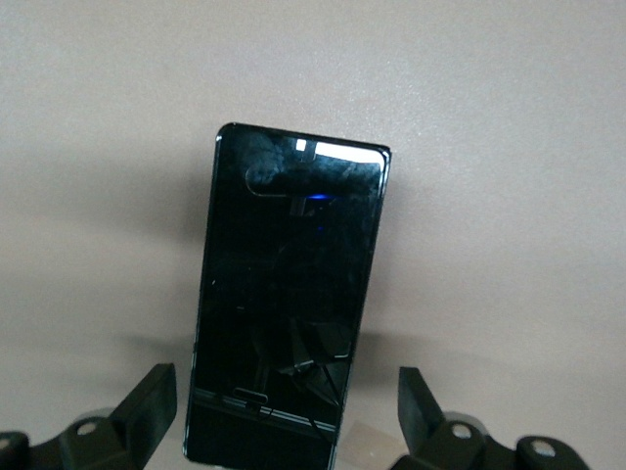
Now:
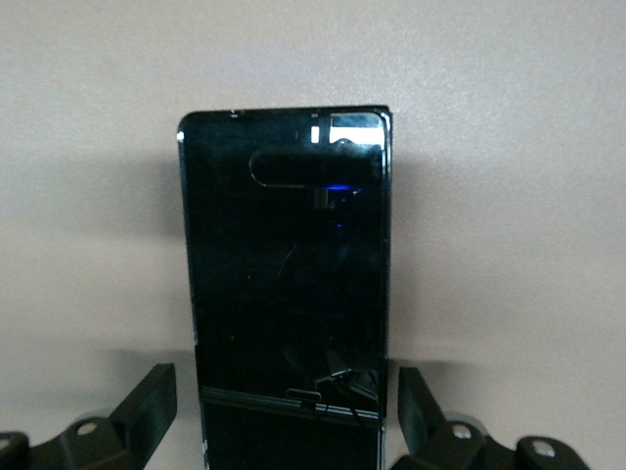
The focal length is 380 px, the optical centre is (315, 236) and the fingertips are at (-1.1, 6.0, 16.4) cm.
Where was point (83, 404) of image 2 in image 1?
[85, 388]
